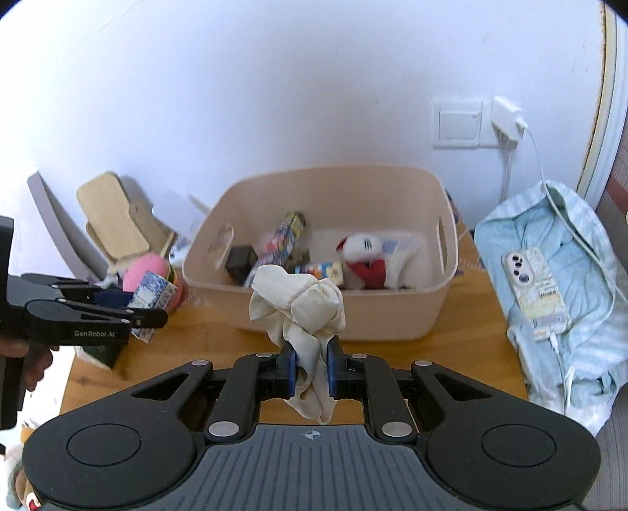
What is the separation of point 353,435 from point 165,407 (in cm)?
5.4

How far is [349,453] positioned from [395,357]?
0.245 metres

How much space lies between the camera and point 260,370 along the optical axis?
8.8 cm

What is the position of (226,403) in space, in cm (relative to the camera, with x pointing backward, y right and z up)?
(-6.0, -2.6, -4.1)

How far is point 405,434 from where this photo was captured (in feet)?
0.153

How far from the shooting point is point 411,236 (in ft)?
1.150

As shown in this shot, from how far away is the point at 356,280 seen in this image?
316mm

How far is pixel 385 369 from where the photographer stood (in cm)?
8.1

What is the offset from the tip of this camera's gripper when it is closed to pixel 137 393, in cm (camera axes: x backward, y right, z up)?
(7.1, -6.2, -0.8)

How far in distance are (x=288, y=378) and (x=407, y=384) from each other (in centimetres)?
4.6

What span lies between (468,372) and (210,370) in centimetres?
28.6

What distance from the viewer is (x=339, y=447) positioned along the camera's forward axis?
0.149 ft

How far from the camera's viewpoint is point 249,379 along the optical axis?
74 millimetres

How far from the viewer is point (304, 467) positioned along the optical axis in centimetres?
3.9

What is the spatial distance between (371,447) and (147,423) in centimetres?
5.9

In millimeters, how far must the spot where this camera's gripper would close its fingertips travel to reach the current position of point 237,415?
77

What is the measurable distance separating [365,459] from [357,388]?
44 millimetres

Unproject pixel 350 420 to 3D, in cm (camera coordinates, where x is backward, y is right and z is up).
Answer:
(-23.1, 4.1, -17.4)

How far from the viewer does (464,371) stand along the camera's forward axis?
0.232 meters

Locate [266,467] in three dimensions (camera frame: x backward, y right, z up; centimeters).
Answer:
(-3.8, -1.0, -4.4)
